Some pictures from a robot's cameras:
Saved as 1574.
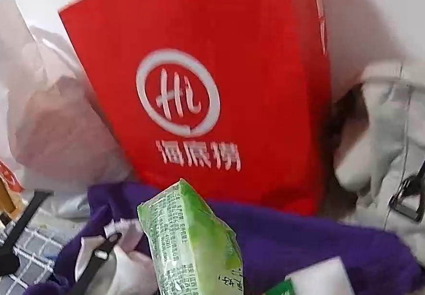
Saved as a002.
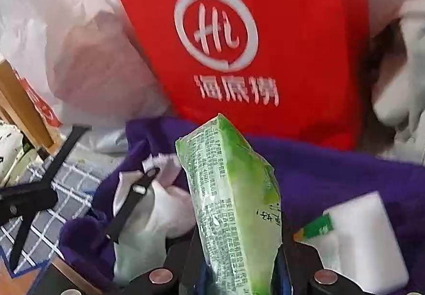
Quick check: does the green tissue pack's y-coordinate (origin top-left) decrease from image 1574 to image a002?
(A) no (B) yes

B

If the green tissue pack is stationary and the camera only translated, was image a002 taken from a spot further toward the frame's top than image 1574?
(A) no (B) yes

A

